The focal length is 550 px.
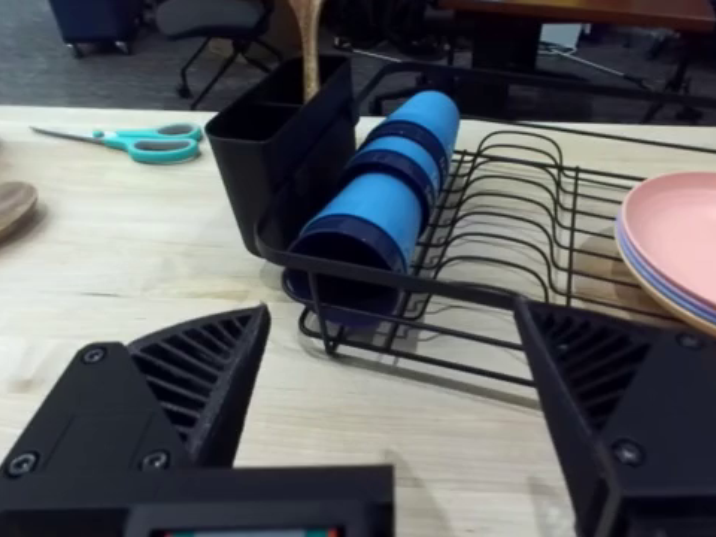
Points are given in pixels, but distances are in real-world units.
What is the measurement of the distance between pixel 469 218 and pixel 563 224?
0.080 m

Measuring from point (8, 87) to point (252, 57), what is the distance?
124.7cm

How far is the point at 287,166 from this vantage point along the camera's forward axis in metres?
0.358

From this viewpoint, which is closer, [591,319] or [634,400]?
[634,400]

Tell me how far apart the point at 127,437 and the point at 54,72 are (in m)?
3.481

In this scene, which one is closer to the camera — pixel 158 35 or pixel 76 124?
pixel 76 124

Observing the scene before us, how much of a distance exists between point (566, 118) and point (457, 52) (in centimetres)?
67.5

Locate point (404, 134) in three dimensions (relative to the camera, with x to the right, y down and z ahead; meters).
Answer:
(0.036, -0.101, 0.411)

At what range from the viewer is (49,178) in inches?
21.82

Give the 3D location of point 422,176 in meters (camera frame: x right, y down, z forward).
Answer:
(0.047, -0.066, 0.388)

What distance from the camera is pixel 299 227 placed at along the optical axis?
39.0cm

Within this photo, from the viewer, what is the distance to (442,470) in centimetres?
30.6

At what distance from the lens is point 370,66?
2.970 meters

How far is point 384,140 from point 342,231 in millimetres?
119

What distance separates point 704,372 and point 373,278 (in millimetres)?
182

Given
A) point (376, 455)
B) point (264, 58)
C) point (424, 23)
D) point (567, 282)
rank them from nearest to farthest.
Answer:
point (376, 455) → point (567, 282) → point (424, 23) → point (264, 58)

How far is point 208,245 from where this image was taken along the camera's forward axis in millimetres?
465

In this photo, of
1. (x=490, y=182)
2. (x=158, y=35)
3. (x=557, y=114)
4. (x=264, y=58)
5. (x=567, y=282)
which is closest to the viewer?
(x=567, y=282)

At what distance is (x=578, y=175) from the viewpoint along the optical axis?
50.2 cm

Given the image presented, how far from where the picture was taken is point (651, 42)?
10.828 ft

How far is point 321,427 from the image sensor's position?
0.330m

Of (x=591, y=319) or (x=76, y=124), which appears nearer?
(x=591, y=319)

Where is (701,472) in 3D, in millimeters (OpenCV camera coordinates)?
(66, 39, 102)
